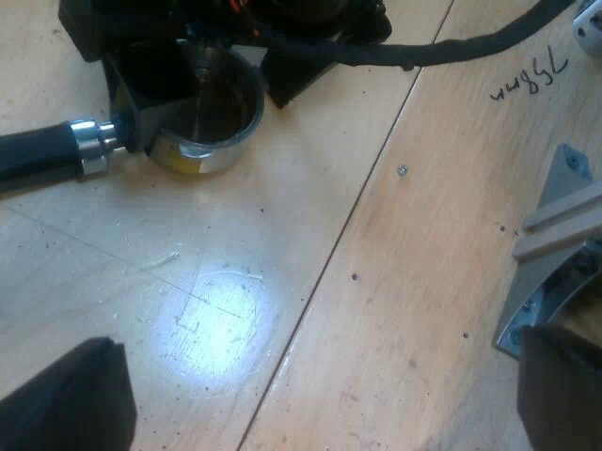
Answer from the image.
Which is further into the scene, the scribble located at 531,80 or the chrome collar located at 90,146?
The scribble, it's more distant.
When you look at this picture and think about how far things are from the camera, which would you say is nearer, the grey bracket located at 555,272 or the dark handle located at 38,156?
The dark handle, by the look of it.
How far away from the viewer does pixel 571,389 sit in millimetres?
100 millimeters from the camera.
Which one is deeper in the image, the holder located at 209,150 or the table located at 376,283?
My answer is the table.
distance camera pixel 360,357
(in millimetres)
The depth is 300 millimeters.
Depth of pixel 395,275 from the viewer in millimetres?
About 316 millimeters.
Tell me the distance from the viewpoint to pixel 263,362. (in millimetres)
It's 287 millimeters away.
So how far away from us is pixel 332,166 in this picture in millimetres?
Roughly 323 millimeters.
